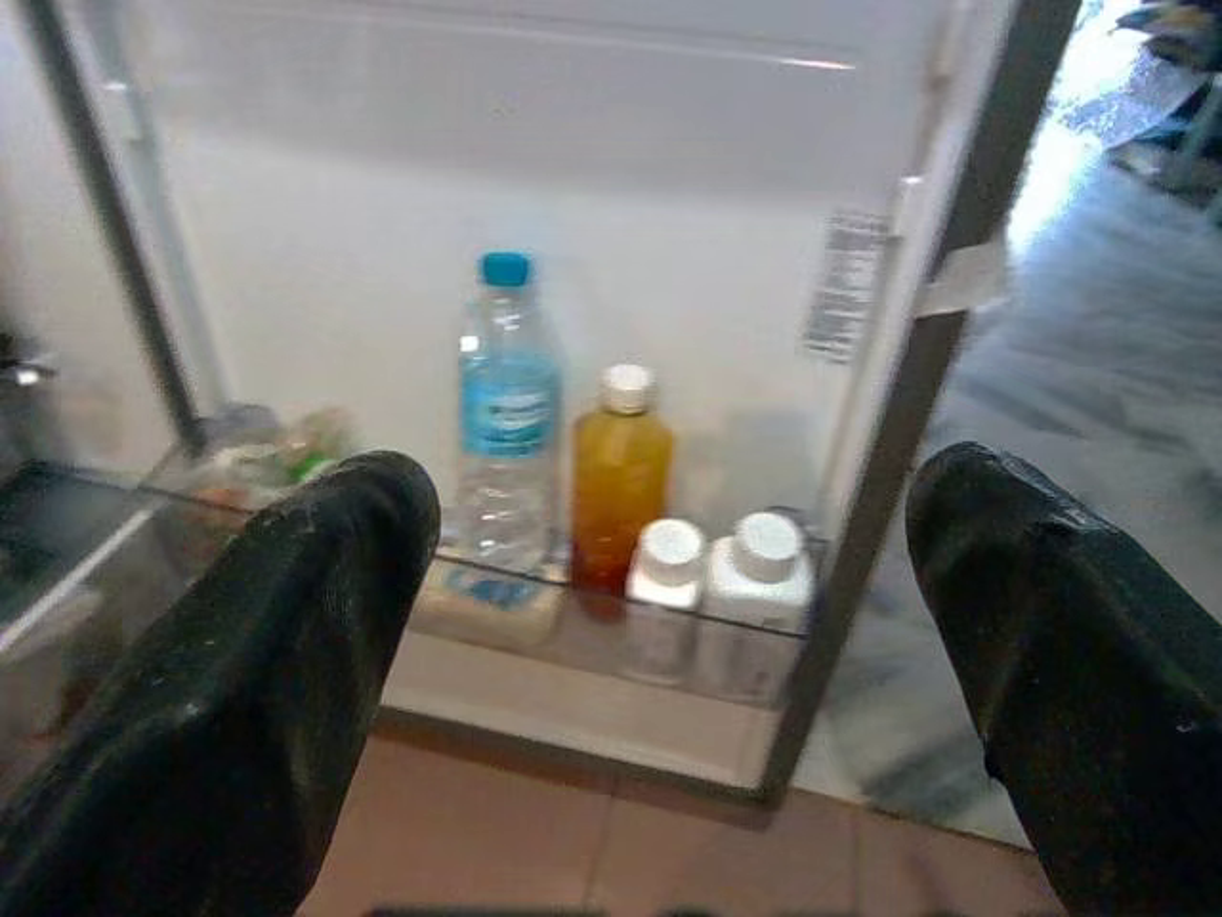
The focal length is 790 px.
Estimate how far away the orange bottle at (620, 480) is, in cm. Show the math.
Real size ≈ 6.3 cm
Edges: (571, 480), (669, 480)
Size in the image = 669 - 571 = 98 px
Depth = focal length * real size / size in the image = 790 * 6.3 / 98 = 50.8 cm
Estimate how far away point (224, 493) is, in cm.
54.4
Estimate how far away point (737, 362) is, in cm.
49.3
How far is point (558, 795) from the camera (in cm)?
88.9
